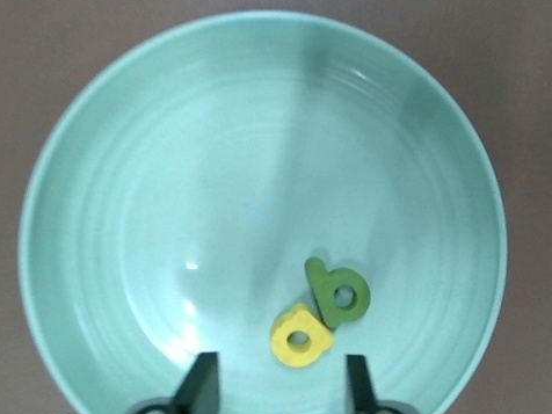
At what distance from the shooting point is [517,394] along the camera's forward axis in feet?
0.700

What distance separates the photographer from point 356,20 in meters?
0.208

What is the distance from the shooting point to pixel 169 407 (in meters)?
0.123

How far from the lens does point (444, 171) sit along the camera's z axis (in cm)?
19.8

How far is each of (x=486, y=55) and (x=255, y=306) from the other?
0.533 ft

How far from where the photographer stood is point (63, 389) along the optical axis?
18.1cm

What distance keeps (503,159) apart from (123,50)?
0.185 m

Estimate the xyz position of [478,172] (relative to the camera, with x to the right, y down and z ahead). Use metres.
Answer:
(0.088, -0.015, 0.189)

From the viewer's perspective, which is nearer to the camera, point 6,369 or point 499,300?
point 499,300

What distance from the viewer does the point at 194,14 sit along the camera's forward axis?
0.679ft

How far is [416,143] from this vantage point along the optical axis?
0.653 ft

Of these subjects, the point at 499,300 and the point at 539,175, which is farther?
the point at 539,175

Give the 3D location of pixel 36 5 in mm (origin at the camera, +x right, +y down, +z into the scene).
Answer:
(-104, -88, 206)

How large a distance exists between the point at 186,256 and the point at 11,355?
0.297ft

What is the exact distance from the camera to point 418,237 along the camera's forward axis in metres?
0.205

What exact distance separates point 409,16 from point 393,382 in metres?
0.172

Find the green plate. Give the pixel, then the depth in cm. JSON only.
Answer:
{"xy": [114, 168], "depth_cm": 19.6}

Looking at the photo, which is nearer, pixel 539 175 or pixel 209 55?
pixel 209 55
